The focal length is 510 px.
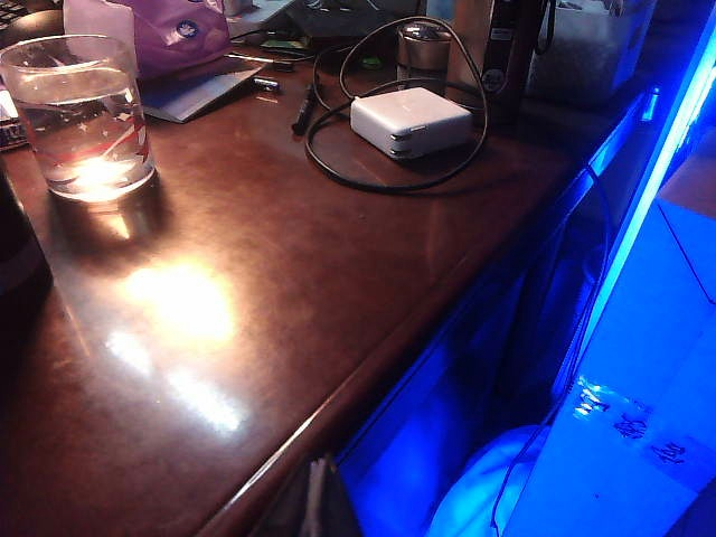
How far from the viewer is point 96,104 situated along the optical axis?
0.322m

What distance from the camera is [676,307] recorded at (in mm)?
332

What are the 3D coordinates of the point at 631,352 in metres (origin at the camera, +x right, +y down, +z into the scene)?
(0.192, 0.062, 0.367)

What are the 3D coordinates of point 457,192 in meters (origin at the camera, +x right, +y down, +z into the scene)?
(0.068, -0.055, 0.375)

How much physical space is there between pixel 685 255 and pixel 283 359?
25.4cm

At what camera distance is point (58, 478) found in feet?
0.631

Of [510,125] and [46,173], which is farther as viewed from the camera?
[510,125]

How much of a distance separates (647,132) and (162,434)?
690mm

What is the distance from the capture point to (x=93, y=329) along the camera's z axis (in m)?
0.254

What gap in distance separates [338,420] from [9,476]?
0.415ft

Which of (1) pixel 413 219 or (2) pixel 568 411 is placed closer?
(1) pixel 413 219

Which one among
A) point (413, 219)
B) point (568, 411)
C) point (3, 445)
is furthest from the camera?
point (568, 411)

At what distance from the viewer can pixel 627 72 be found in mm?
533

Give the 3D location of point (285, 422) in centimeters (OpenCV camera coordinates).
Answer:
(-3.3, 6.5, 21.4)

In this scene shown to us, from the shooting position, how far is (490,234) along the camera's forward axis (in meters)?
0.333

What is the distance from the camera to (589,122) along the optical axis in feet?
1.595

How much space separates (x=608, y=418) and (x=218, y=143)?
0.388m

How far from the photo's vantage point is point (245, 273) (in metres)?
0.292

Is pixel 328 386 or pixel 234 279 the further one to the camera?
pixel 234 279

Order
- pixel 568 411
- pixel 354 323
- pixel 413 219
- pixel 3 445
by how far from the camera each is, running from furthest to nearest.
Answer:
pixel 568 411 → pixel 413 219 → pixel 354 323 → pixel 3 445

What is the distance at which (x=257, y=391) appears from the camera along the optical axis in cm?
22.7

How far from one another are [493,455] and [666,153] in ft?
1.637

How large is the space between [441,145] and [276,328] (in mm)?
236
